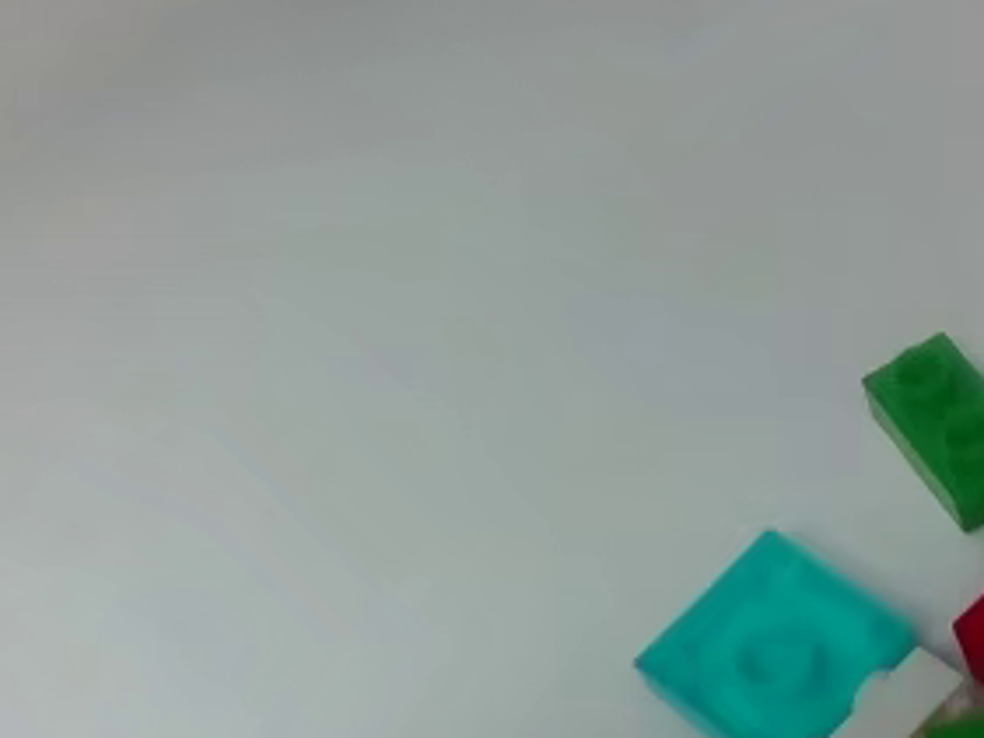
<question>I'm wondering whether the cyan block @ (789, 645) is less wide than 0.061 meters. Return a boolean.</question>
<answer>true</answer>
